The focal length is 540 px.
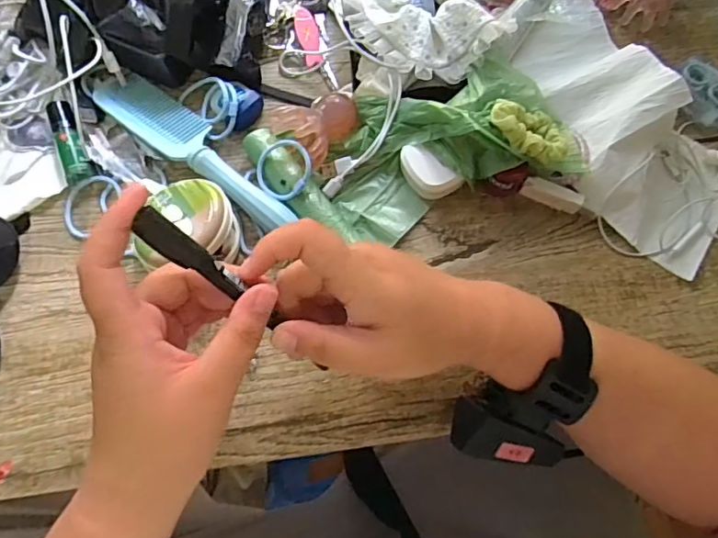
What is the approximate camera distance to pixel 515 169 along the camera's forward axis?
399mm

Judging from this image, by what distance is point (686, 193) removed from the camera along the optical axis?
0.428m

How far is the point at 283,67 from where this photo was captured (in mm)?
459

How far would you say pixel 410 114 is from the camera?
16.10 inches

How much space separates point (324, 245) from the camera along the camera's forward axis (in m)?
0.288

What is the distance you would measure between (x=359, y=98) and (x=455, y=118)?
85 millimetres

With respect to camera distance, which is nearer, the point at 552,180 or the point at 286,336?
the point at 286,336

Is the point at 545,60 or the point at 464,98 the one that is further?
the point at 545,60

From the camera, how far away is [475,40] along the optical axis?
40.6 cm

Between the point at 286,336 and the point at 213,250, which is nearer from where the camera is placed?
the point at 286,336

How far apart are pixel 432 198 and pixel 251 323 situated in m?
0.193

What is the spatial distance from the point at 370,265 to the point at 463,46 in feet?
0.754

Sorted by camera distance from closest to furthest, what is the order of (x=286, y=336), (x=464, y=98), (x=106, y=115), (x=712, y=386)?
1. (x=286, y=336)
2. (x=712, y=386)
3. (x=464, y=98)
4. (x=106, y=115)

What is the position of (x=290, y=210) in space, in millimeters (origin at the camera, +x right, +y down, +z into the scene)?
(-51, -47, 415)

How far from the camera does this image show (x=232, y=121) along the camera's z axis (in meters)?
0.429

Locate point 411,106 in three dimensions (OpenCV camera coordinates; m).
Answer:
(0.042, -0.130, 0.408)

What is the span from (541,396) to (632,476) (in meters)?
0.089

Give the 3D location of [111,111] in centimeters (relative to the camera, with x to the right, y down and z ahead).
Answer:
(-20.1, -13.1, 44.0)

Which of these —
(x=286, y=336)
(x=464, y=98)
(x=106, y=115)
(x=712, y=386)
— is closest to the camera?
(x=286, y=336)

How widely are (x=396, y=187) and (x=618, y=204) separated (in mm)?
176

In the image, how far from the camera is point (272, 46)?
0.461 metres

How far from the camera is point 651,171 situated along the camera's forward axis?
0.419m

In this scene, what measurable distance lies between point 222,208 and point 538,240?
0.800 feet
